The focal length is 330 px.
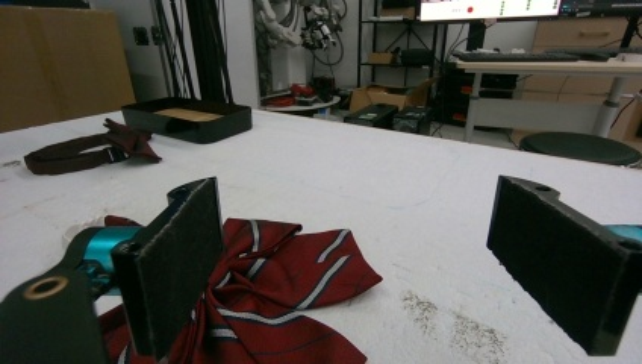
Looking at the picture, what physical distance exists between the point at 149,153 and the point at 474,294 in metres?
0.340

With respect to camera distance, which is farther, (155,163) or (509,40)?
(509,40)

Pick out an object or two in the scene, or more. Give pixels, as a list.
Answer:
- red bow tie (280, 288)

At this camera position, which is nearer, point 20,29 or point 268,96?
point 20,29

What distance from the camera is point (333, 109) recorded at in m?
3.219

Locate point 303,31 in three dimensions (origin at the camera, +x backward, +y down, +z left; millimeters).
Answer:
(-2903, -1326, 155)

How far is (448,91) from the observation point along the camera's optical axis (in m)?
2.636

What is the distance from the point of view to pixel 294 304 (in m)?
0.172

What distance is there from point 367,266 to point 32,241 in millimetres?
237

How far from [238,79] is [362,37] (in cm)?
148.0

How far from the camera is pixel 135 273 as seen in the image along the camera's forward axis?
0.060 meters

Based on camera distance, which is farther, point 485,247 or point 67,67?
point 67,67

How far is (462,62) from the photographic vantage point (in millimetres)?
1311

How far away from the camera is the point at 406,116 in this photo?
1766 mm

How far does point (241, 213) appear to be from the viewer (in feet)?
0.873

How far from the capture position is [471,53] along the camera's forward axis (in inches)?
56.61

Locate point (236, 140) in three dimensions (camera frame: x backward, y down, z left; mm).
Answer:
(-440, -55, 112)

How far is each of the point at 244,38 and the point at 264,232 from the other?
2.374 m
